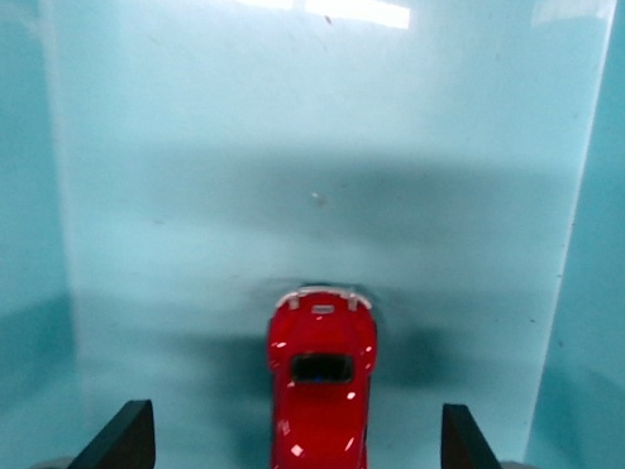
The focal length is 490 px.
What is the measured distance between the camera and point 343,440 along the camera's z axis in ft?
0.63

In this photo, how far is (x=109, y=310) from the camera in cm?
22.3

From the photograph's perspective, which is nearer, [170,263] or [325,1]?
[325,1]

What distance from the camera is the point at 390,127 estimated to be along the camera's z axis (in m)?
0.20

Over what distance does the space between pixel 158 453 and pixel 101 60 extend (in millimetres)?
184

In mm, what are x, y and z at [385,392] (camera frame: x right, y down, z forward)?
(35, 76, 232)

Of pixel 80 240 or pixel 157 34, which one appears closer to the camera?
pixel 157 34

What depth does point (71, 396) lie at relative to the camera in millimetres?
225

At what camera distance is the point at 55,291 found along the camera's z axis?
0.21m

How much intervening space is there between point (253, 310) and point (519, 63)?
0.15 m

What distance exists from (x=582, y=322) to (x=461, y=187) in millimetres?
75

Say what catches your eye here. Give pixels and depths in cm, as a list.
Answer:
- red beetle toy [319,411]: 19.2 cm
- blue box [306,135]: 19.9 cm

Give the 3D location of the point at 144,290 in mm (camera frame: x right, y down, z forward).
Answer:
(-74, 25, 220)

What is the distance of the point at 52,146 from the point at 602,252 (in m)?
0.22

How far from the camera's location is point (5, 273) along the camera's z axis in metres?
0.18

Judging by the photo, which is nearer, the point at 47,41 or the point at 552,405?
the point at 47,41

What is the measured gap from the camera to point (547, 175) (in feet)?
0.66

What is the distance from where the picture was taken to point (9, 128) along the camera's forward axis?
17.6cm
